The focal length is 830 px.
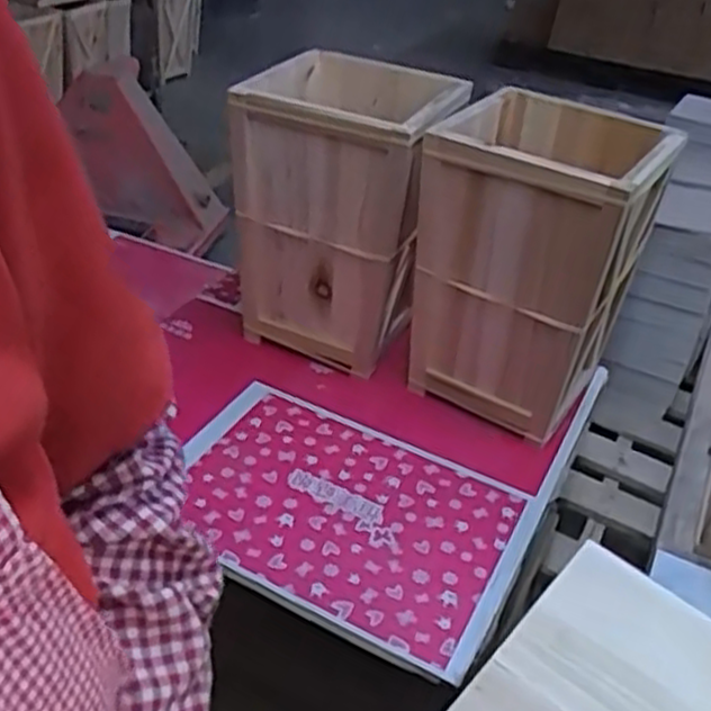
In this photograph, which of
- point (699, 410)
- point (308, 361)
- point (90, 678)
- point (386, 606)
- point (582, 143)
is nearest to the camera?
point (90, 678)

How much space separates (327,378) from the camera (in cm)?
119.9

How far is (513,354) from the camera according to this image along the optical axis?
104.3 cm

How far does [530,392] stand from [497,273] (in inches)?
6.67

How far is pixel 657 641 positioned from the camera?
505 mm

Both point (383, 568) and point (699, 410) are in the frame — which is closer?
point (699, 410)

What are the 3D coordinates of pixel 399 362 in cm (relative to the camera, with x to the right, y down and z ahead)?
(6.5, 1.0, 121.6)

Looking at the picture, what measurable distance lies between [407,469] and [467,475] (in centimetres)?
7.5

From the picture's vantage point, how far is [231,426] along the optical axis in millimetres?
1079

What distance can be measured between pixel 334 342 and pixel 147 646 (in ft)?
2.677

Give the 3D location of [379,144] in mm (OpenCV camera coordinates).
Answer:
(29, -248, 962)

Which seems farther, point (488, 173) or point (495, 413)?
point (495, 413)

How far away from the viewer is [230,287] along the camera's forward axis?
1308 millimetres

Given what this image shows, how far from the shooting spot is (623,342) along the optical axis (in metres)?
1.646

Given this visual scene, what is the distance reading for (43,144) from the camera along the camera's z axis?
10.20 inches

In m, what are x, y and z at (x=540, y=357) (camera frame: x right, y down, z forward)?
(0.226, 0.001, 1.021)

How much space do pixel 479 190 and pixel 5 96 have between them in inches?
29.90

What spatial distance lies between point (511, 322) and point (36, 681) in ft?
2.762

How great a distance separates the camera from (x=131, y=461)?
36.8 centimetres

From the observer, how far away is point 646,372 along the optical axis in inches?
65.95

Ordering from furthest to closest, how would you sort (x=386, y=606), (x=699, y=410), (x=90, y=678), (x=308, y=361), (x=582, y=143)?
(x=308, y=361) → (x=582, y=143) → (x=386, y=606) → (x=699, y=410) → (x=90, y=678)

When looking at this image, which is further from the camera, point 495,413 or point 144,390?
point 495,413

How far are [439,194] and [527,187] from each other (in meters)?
0.120
